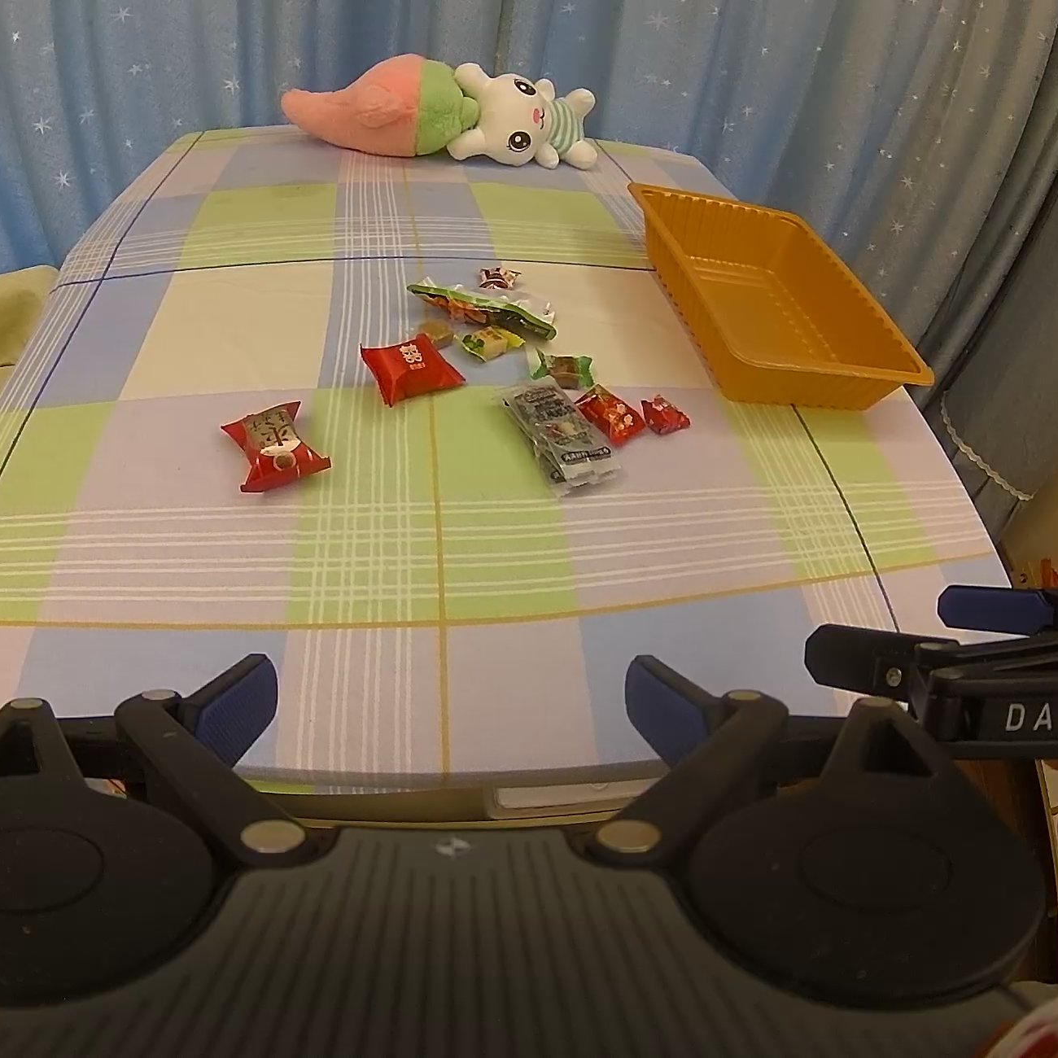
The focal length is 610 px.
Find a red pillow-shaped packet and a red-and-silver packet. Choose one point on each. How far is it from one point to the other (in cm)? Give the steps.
Red pillow-shaped packet: pixel (412, 371), depth: about 38.0 cm
Red-and-silver packet: pixel (275, 446), depth: about 32.6 cm
Gap in the image plane: about 9.0 cm
Depth gap = 38.0 - 32.6 = 5.4 cm
Total distance = sqrt(gap in the image plane^2 + depth gap^2) = sqrt(9.0^2 + 5.4^2) = 10.5 cm
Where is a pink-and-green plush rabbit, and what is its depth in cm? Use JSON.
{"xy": [443, 117], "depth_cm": 58.9}
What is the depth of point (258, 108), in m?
0.751
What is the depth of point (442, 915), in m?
0.049
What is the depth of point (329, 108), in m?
0.607
